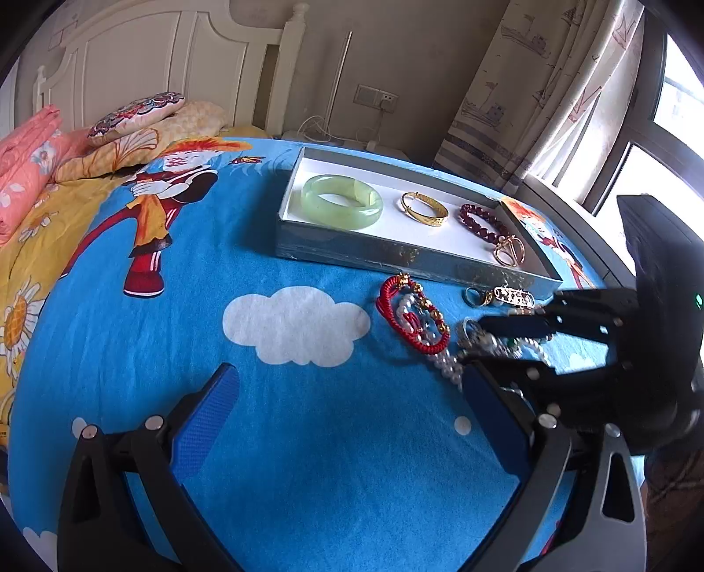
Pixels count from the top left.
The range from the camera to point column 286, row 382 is 131 millimetres.
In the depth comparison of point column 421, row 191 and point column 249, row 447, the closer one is point column 249, row 447.
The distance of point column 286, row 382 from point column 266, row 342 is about 26 millimetres.
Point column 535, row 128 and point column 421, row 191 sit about 552 millimetres from each other.
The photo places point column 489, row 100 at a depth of 654 millimetres.
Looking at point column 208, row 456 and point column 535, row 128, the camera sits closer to point column 208, row 456.
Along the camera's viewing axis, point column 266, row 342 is 144 millimetres out.
